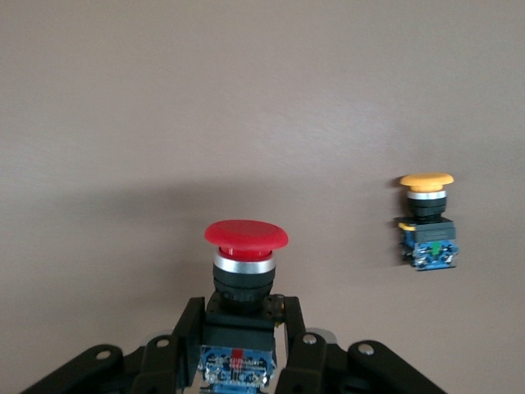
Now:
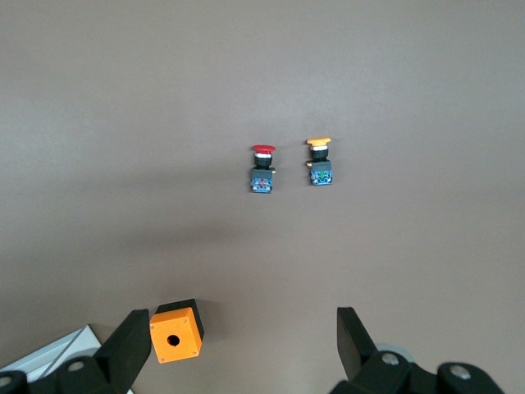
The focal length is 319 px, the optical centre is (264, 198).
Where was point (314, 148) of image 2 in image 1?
[417, 195]
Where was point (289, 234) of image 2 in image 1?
hidden
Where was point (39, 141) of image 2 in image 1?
out of view
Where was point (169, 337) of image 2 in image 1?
out of view
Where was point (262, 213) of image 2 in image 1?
[306, 320]
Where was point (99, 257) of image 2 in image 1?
out of view
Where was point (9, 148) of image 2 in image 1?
out of view
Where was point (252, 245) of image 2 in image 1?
hidden
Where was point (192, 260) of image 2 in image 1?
out of view
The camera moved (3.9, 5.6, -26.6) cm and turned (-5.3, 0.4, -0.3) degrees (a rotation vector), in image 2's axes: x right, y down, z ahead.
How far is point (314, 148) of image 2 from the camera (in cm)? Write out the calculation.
In image 1: (417, 195)
Lens distortion: small
Without the rotation = (417, 195) rotated by (5.3, -0.4, 0.3) degrees = (415, 166)
Disparity in x = 415 - 314 = 101 px
Pixels from centre = 415 - 264 = 151 px
Depth = (focal length × move right - pixels from centre × move ahead) / disparity = (319 × 3.9 - 151 × (-26.6)) / 101 = (1244.1 - (-4016.6)) / 101 = 5260.7 / 101 = 52.1 cm
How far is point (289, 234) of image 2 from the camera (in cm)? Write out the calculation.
In image 1: hidden, so can't triangulate
Depth ≈ 57.0 cm
